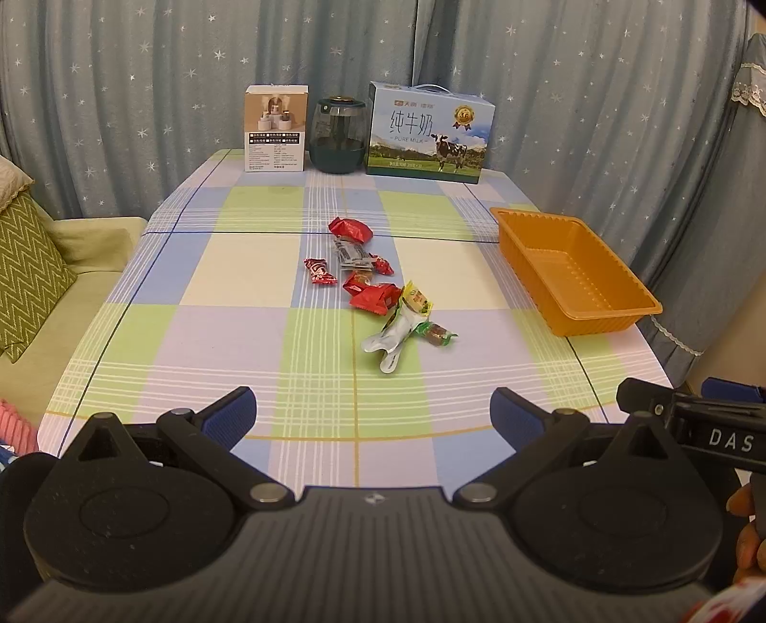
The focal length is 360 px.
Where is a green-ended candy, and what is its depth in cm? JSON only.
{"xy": [437, 333], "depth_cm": 40.6}
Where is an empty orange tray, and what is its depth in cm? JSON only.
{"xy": [603, 319], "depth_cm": 41.1}
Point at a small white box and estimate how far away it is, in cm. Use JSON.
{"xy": [275, 130], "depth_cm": 67.6}
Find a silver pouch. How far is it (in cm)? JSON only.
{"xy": [390, 338], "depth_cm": 38.1}
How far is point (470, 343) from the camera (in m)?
0.416
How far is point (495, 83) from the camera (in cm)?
81.6
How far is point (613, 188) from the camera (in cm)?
106.0
